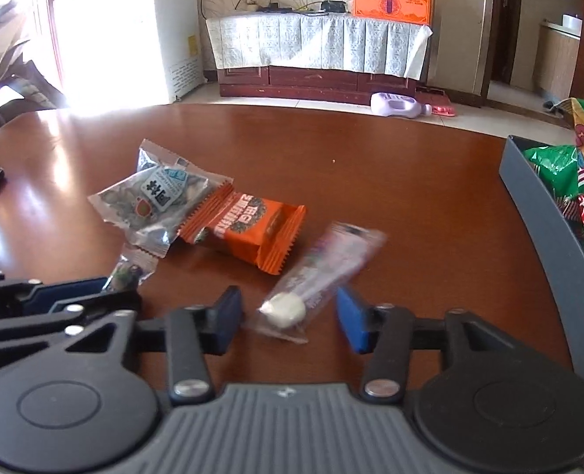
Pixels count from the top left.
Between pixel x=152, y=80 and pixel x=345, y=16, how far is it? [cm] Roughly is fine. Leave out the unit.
114

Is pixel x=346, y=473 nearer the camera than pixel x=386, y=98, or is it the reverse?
pixel x=346, y=473

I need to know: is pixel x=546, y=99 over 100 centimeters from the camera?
yes

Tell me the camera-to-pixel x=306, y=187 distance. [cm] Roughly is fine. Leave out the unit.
25

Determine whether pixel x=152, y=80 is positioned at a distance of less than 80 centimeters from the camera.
no

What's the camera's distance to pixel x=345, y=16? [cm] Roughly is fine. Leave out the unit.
138

